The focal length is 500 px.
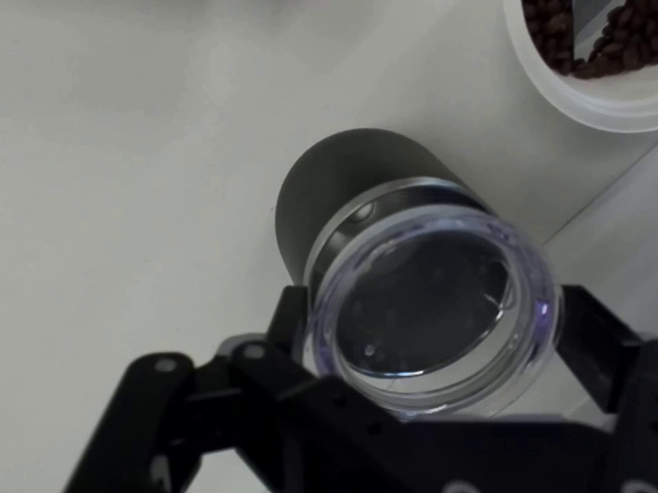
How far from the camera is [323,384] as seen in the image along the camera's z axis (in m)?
0.097

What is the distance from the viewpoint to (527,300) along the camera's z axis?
0.553 feet

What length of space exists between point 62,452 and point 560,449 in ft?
1.071

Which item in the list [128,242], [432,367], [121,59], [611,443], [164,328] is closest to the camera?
[611,443]

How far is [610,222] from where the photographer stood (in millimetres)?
314

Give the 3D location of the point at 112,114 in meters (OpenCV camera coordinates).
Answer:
(-0.105, -0.065, 0.246)

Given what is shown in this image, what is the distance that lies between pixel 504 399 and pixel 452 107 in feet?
0.524

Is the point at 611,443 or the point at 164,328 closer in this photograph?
the point at 611,443

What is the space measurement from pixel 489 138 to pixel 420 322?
0.154 m

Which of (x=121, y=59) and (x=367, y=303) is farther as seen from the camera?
(x=121, y=59)

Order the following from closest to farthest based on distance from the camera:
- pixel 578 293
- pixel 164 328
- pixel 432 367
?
pixel 578 293 < pixel 432 367 < pixel 164 328

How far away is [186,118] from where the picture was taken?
25.3cm

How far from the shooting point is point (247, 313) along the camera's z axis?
303 mm

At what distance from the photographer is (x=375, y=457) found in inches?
3.01

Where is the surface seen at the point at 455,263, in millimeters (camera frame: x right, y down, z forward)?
(41, 5, 164)

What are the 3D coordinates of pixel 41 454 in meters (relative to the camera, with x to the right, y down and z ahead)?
(-0.181, 0.131, 0.318)

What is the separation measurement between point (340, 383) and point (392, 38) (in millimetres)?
206

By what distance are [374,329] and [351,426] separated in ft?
0.279

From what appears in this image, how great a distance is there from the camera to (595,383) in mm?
134

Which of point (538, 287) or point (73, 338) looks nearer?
point (538, 287)

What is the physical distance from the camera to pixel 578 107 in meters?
0.230

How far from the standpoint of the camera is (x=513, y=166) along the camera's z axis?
0.292 meters

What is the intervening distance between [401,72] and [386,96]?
0.014 metres
